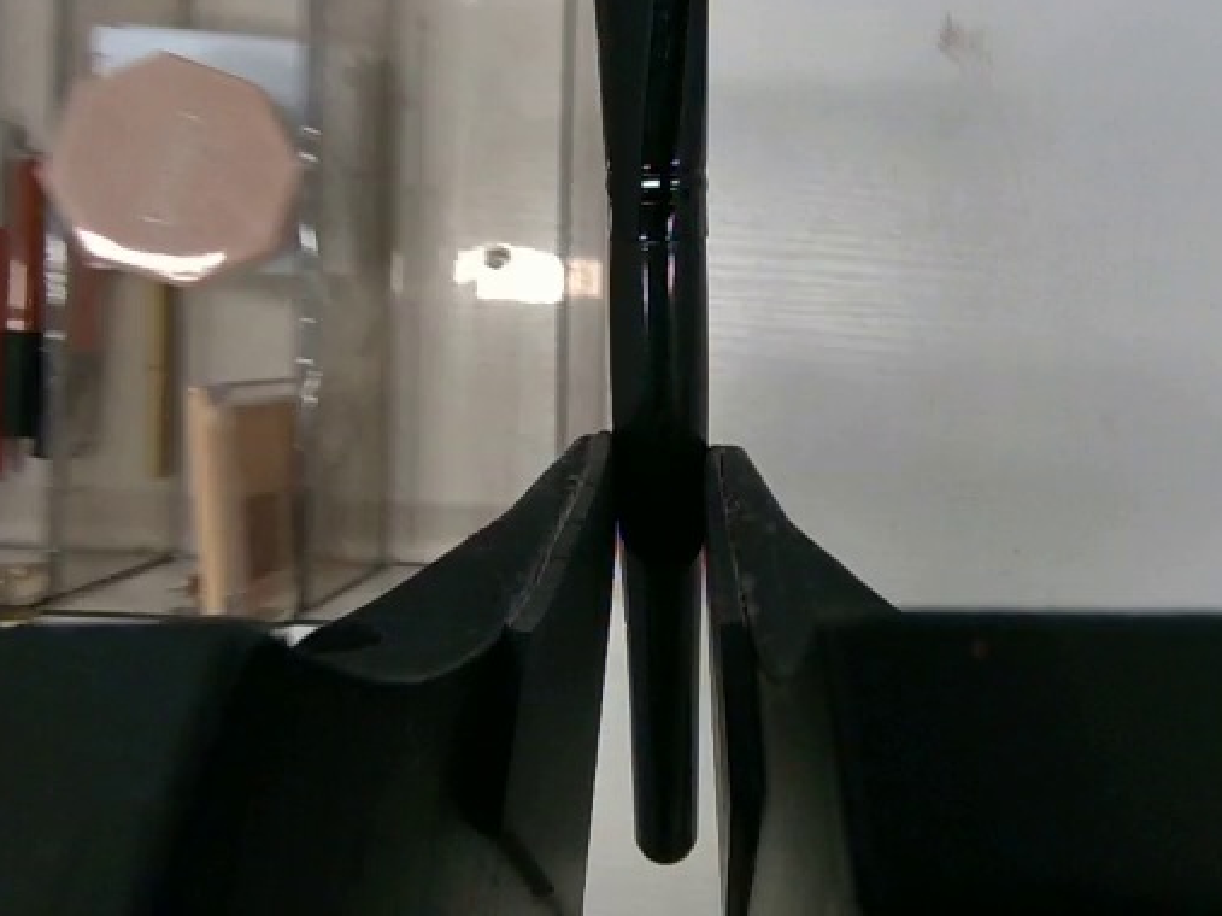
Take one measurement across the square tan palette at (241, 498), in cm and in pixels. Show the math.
True span ~ 3.2 cm
Opposite edges: (190, 500), (296, 496)
Apparent span = sqrt((296 - 190)**2 + (500 - 496)**2) = 106 px
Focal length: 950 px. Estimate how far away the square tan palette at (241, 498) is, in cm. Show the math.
Distance = focal length * true span / apparent span = 950 * 3.2 / 106 = 28.7 cm
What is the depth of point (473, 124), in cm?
32.7
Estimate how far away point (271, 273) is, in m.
0.319
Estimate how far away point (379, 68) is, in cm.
32.2
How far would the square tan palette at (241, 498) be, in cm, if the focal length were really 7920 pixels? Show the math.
Distance = focal length * true span / apparent span = 7920 * 3.2 / 106 = 239.1 cm
